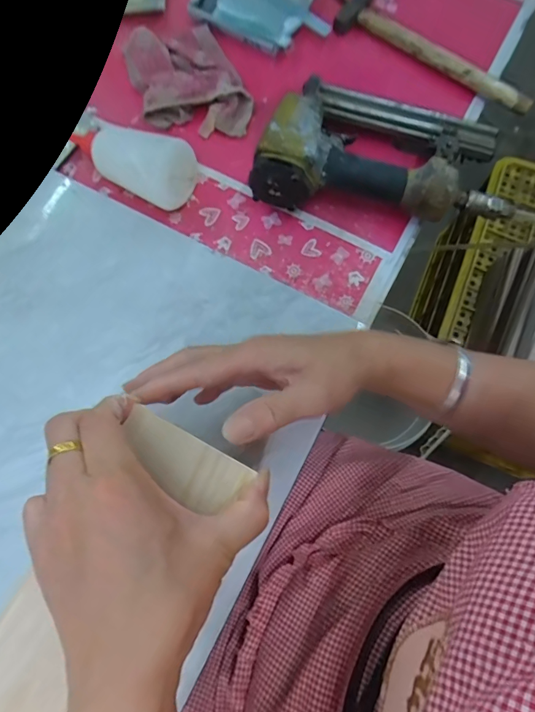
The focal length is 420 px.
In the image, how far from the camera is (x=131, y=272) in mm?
397

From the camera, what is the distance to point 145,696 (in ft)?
0.55

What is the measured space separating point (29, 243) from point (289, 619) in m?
0.44

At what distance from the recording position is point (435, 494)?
431mm

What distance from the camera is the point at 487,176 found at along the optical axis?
3.143ft

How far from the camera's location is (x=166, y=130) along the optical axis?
0.47 metres

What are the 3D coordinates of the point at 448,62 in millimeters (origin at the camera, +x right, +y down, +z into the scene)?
(212, -346, 489)

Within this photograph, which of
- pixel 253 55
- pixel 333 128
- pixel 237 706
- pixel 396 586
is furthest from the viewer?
pixel 253 55

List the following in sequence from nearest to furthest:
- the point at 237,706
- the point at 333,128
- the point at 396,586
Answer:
the point at 396,586, the point at 237,706, the point at 333,128

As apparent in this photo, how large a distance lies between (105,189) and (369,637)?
19.39 inches

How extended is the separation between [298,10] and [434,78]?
183 mm

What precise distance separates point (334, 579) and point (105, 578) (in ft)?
0.90

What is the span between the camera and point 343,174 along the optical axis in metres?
0.41

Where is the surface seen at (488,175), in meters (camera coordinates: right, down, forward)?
(0.505, -0.414, 0.954)

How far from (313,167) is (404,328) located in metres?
0.45

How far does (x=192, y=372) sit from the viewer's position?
0.28m

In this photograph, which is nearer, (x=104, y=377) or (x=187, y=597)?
(x=187, y=597)

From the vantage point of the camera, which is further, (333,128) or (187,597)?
(333,128)

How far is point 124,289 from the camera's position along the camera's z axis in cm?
39.5

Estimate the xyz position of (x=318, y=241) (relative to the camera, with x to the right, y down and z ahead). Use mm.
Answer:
(52, -117, 427)

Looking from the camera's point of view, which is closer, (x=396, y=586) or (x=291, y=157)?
(x=396, y=586)

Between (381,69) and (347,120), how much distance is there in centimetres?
15.8

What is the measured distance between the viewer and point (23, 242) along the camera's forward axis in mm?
414
